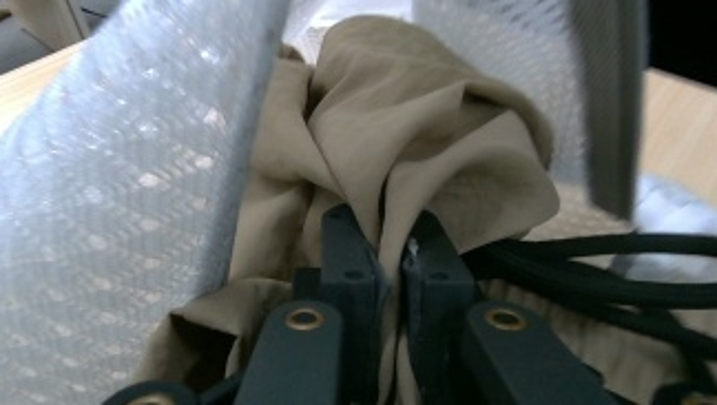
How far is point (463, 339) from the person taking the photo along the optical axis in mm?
70

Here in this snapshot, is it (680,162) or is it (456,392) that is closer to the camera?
(456,392)

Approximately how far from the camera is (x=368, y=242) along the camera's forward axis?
0.292 feet

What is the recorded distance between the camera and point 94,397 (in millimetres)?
113

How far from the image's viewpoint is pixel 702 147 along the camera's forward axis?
0.33m

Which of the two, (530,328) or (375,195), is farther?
(375,195)

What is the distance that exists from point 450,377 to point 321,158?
4.6cm

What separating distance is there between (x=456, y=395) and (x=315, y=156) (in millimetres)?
50

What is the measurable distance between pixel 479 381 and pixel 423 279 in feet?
0.06

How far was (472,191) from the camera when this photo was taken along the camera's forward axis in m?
0.10

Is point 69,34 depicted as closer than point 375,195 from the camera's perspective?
No

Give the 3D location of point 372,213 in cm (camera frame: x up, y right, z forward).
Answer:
(-0.2, 0.3, 9.0)

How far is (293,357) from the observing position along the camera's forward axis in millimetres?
60

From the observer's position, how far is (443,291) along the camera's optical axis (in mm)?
75

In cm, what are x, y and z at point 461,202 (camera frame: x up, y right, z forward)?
(0.0, 2.1, 10.2)

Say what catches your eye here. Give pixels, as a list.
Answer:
- mesh bag (89, 220)
- tan garment (399, 120)

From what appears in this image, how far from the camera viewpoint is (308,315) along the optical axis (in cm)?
6.9
